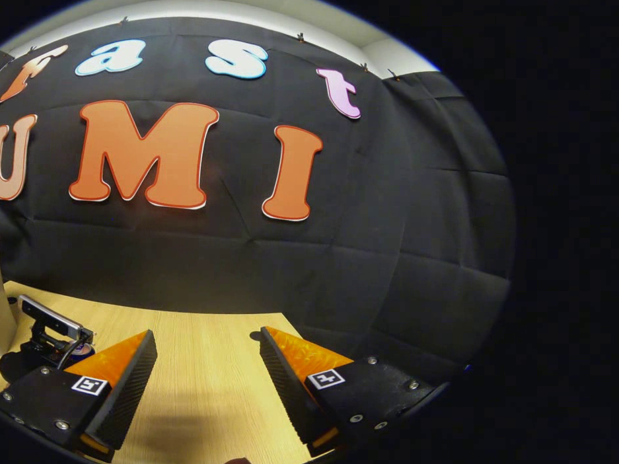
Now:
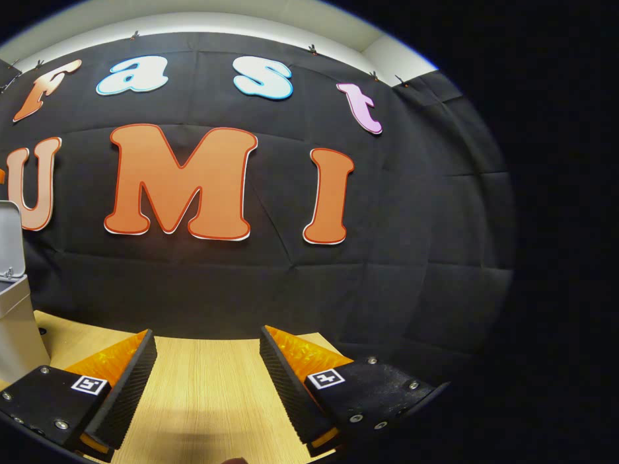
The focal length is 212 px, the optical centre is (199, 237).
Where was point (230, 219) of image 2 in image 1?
[187, 188]
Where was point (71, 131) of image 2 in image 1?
[47, 108]
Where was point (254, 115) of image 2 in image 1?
[220, 92]
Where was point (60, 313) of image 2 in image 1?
[29, 282]
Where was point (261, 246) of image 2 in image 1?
[219, 218]
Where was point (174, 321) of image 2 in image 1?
[132, 290]
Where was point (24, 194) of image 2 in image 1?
[1, 167]
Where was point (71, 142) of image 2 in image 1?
[45, 118]
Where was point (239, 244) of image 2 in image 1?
[196, 214]
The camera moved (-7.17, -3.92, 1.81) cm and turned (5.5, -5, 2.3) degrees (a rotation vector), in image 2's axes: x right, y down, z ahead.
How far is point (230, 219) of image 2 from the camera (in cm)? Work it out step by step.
In image 1: (187, 188)
Lens distortion: too large to triangulate
Estimated depth ≈ 54.7 cm
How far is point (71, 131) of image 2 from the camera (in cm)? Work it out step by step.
In image 1: (47, 108)
Lens distortion: too large to triangulate
Estimated depth ≈ 49.0 cm
